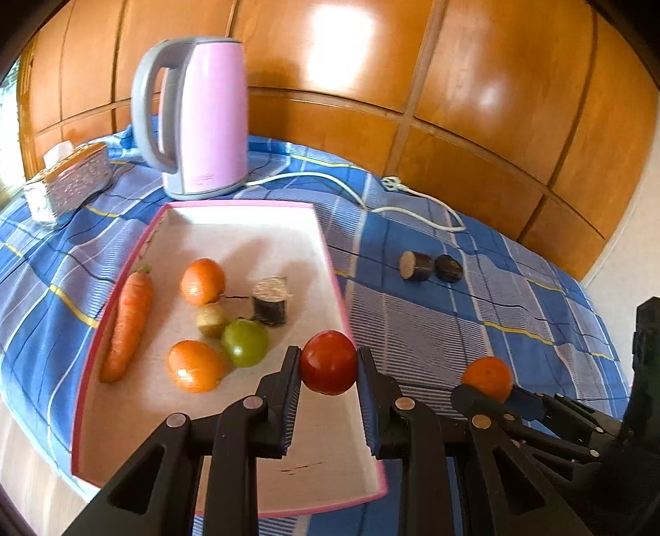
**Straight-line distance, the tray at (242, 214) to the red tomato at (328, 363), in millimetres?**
approx. 233 millimeters

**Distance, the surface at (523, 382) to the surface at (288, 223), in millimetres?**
approx. 333 millimeters

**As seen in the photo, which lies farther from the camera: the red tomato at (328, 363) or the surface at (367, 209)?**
the surface at (367, 209)

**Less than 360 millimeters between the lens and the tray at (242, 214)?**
yep

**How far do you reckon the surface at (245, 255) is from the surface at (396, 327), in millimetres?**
approx. 164 millimeters

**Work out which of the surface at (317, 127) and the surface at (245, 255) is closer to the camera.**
the surface at (245, 255)

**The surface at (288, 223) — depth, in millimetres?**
approx. 298 millimeters

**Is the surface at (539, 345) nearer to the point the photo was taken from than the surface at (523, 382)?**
nope

